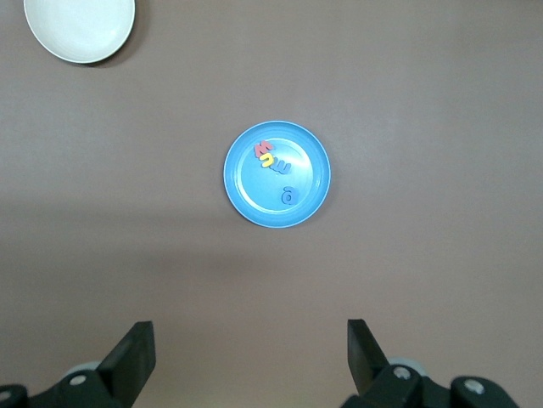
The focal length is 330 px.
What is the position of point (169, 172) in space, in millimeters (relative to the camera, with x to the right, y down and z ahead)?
(-201, -64, 634)

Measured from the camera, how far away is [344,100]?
615 millimetres

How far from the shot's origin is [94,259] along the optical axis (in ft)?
2.149

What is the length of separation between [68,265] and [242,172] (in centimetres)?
40.0

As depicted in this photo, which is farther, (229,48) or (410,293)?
(410,293)

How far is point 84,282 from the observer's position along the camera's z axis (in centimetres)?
66.0

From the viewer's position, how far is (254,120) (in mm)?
622

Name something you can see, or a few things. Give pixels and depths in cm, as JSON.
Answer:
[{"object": "cream plate", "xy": [79, 26], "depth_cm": 60.1}, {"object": "blue plate", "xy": [307, 160], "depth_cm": 62.4}]

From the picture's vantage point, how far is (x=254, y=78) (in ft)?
2.015

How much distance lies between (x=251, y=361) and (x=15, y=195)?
57.6 cm

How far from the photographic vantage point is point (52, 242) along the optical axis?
0.653 m

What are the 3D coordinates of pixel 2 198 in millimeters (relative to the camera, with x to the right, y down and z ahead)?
(-538, -14, 644)

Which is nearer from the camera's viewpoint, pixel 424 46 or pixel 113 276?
pixel 424 46

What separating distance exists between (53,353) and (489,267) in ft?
2.960

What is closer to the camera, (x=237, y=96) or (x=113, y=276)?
(x=237, y=96)

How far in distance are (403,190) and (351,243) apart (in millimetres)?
142

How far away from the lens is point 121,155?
632 mm

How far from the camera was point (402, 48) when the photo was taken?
1.980ft
